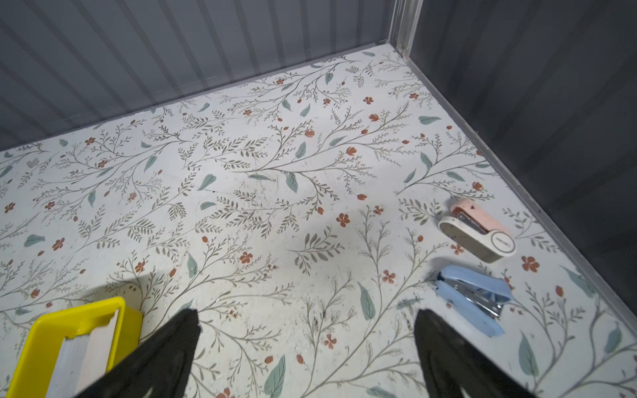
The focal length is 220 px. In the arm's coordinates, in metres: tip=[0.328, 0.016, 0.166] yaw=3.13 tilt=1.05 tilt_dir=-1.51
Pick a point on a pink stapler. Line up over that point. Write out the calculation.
Pink stapler: at (476, 231)
Where the gripper would land: (323, 337)
Offset right in the image ≈ 0.167 m
Offset up in the image ≈ 0.088 m
Image right, in the arm's axes = (cos(yaw), sin(yaw)) = (cos(3.13), sin(3.13)) = (-1.000, 0.012)
Image up, in the arm's axes = (-sin(yaw), cos(yaw)) = (-0.012, -1.000)
Move = offset right × image right + offset up × image up = 0.167 × (-1.000, 0.012) + 0.088 × (-0.012, -1.000) = (-0.168, -0.086) m
Goal = tip + move = (0.328, 0.016) + (-0.168, -0.086) = (0.160, -0.070) m
Distance to move = √((-0.168)² + (-0.086)²) = 0.189 m
Lined up already (within 0.02 m)? 0.189 ≥ 0.02, so no
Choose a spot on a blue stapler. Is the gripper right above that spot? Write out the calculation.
Blue stapler: at (471, 296)
Where the gripper would land: (323, 337)
Offset right in the image ≈ 0.139 m
Offset up in the image ≈ 0.029 m
Image right, in the arm's axes = (cos(yaw), sin(yaw)) = (cos(3.13), sin(3.13)) = (-1.000, 0.012)
Image up, in the arm's axes = (-sin(yaw), cos(yaw)) = (-0.012, -1.000)
Move = offset right × image right + offset up × image up = 0.139 × (-1.000, 0.012) + 0.029 × (-0.012, -1.000) = (-0.139, -0.027) m
Goal = tip + move = (0.328, 0.016) + (-0.139, -0.027) = (0.189, -0.011) m
Distance to move = √((-0.139)² + (-0.027)²) = 0.142 m
Lined up (within 0.02 m)? 0.142 ≥ 0.02, so no
